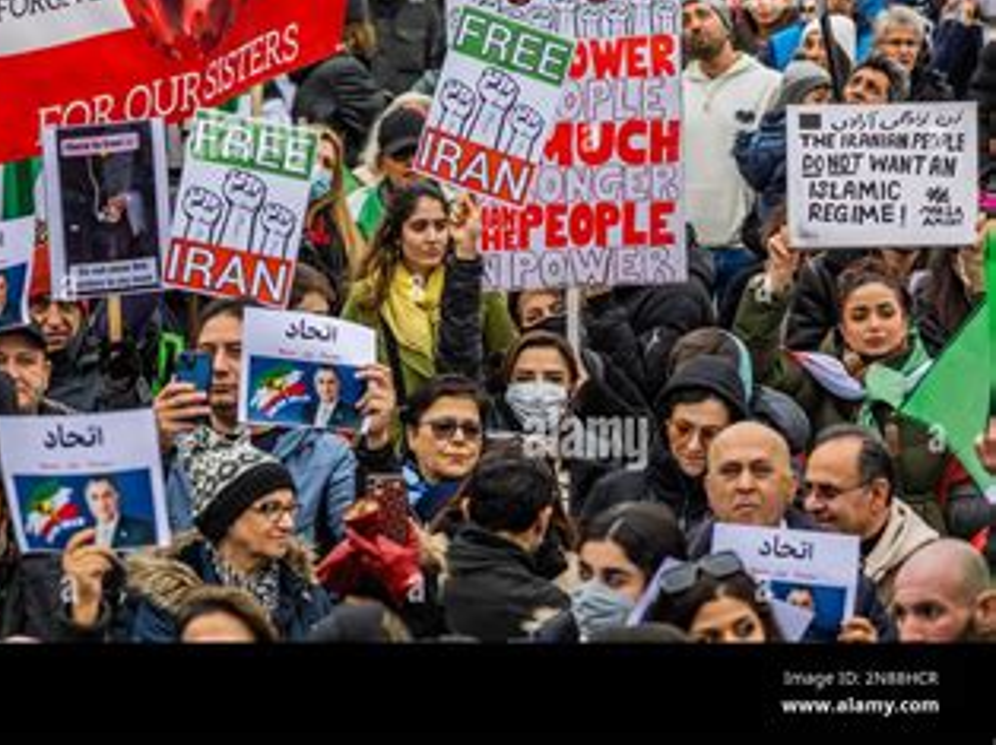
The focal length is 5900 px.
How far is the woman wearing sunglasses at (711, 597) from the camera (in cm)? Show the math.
Edges: (640, 620), (778, 624)
Real size ≈ 28.3 cm
Size in pixels = √((778 − 640)² + (624 − 620)²) = 138 px
Distance = focal length × real size ÷ size in pixels = 5900 × 28.3 ÷ 138 = 1209.9 cm
